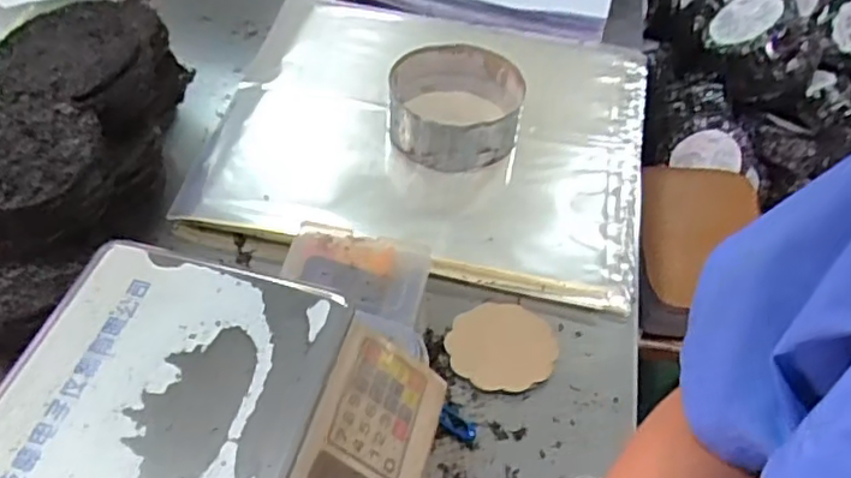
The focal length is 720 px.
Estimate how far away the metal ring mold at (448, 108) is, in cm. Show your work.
Edges: (388, 101), (524, 101)
Actual span ≈ 21.2 cm
Span in the image = 524 - 388 = 136 px
Depth = focal length × actual span / span in the image = 720 × 21.2 / 136 = 112.2 cm
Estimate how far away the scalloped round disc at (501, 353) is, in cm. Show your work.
Edges: (444, 347), (559, 347)
Actual span ≈ 14.8 cm
Span in the image = 559 - 444 = 115 px
Depth = focal length × actual span / span in the image = 720 × 14.8 / 115 = 92.7 cm
